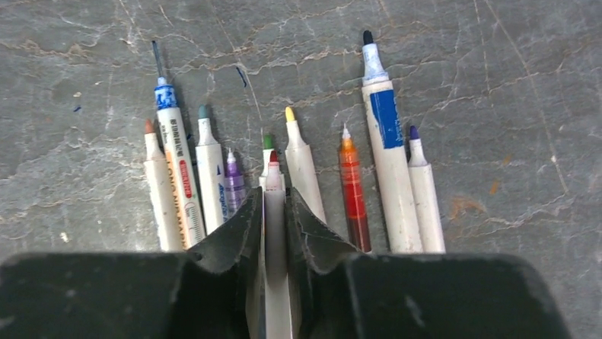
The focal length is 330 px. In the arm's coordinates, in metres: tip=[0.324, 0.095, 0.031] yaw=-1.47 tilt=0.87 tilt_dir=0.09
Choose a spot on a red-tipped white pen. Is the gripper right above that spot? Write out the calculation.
Red-tipped white pen: at (274, 173)
Going straight down, the gripper lands at: (274, 194)
Error right in the picture ≈ -0.001 m
Error up in the picture ≈ 0.009 m
Picture right, in the arm's axes = (cos(yaw), sin(yaw)) = (cos(-1.47), sin(-1.47)) = (0.101, -0.995)
Picture up, in the arm's axes = (-sin(yaw), cos(yaw)) = (0.995, 0.101)
Move = error right * picture right + error up * picture up = -0.001 * (0.101, -0.995) + 0.009 * (0.995, 0.101) = (0.009, 0.002) m
New position = tip + move = (0.324, 0.095) + (0.009, 0.002) = (0.333, 0.097) m
Distance to move = sqrt(0.009^2 + 0.002^2) = 0.009 m
Lined up (within 0.02 m)? 0.009 < 0.02, so yes
